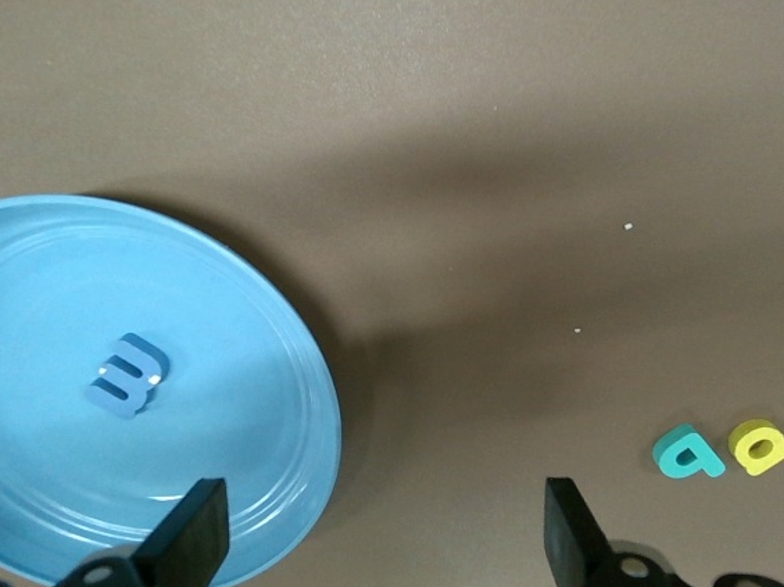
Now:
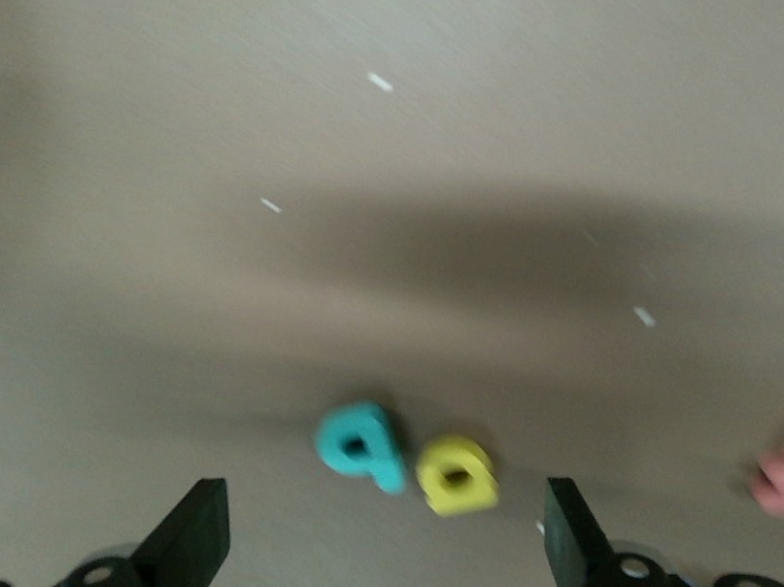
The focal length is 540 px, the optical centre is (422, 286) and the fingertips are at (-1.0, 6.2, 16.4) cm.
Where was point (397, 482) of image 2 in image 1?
[721, 466]
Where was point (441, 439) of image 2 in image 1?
[737, 425]
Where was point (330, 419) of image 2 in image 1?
[665, 446]
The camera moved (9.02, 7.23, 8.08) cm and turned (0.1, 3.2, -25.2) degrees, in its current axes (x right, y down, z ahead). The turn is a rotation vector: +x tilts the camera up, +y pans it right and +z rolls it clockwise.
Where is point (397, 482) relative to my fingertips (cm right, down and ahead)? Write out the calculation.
Same point in image 1: (721, 466)
Lens distortion: small
Without the rotation = (721, 466) rotated by (-0.1, -3.2, 25.2) degrees = (582, 564)
Parallax in x = 582 - 397 = 185 px
Pixels from centre = 582 - 422 = 160 px
Depth = (focal length · move right - pixels from centre · move ahead) / parallax = (540 · 9.02 - 160 · 8.08) / 185 = (4870.8 - 1292.8) / 185 = 3578 / 185 = 19.3 cm
Right of the camera = (x - centre x) · depth / focal length = (397 - 422) · 19.3 / 540 = -0.9 cm
Down from the camera = (y - centre y) · depth / focal length = (482 - 286) · 19.3 / 540 = 7.0 cm
Offset = (right, down, depth) - fingertips = (-0.9, 7.0, 19.3) - (-1.0, 6.2, 16.4) = (0.1, 0.8, 2.9) cm
Between the fingers? no
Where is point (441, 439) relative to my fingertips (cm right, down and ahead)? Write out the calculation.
Same point in image 1: (737, 425)
Lens distortion: small
Without the rotation = (737, 425) rotated by (-0.1, -3.2, 25.2) degrees = (613, 534)
Parallax in x = 613 - 441 = 172 px
Pixels from centre = 613 - 422 = 191 px
Depth = (focal length · move right - pixels from centre · move ahead) / parallax = (540 · 9.02 - 191 · 8.08) / 172 = (4870.8 - 1543.28) / 172 = 3327.52 / 172 = 19.3 cm
Right of the camera = (x - centre x) · depth / focal length = (441 - 422) · 19.3 / 540 = 0.7 cm
Down from the camera = (y - centre y) · depth / focal length = (439 - 286) · 19.3 / 540 = 5.5 cm
Offset = (right, down, depth) - fingertips = (0.7, 5.5, 19.3) - (-1.0, 6.2, 16.4) = (1.7, -0.7, 2.9) cm
Between the fingers? no
